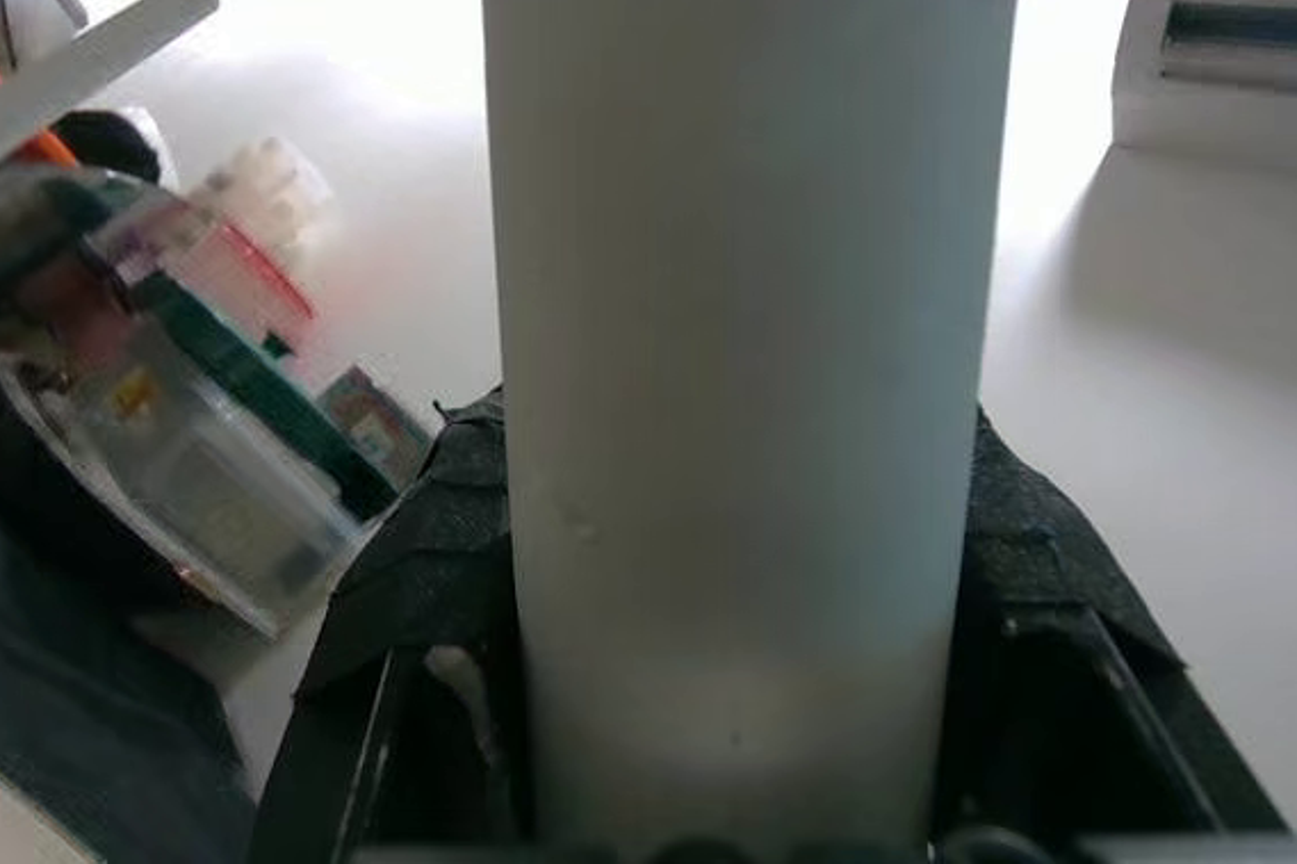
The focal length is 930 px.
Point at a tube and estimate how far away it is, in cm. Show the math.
Location: (744, 229)
Edges: (500, 315), (983, 315)
Span in the image = 983 - 500 = 483 px
True span ≈ 3.0 cm
Depth = focal length × true span / span in the image = 930 × 3.0 / 483 = 5.8 cm
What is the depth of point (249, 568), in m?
1.022
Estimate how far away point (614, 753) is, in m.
0.062
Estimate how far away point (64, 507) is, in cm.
88.0
